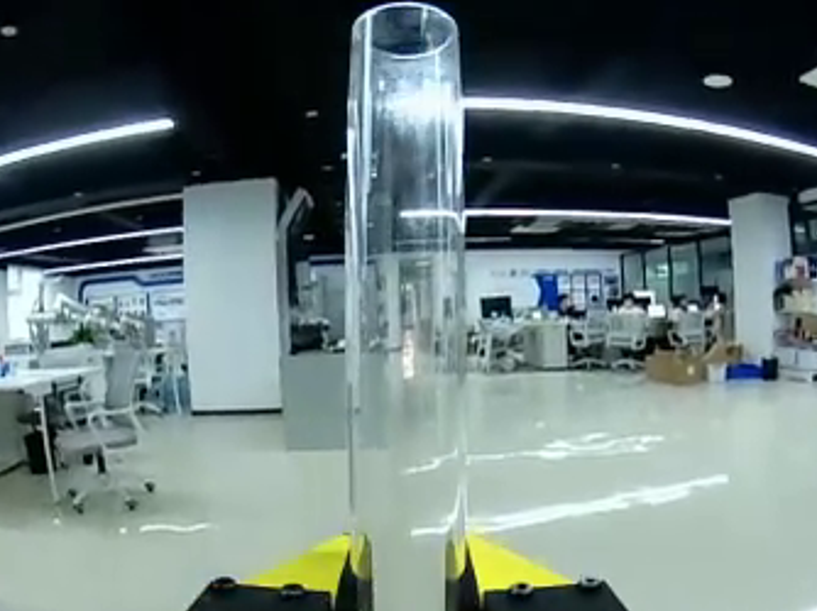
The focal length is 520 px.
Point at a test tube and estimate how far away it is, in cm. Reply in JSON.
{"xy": [402, 111], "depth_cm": 9.5}
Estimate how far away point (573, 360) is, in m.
5.871
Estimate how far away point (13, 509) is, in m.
2.236
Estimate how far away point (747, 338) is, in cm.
572.3
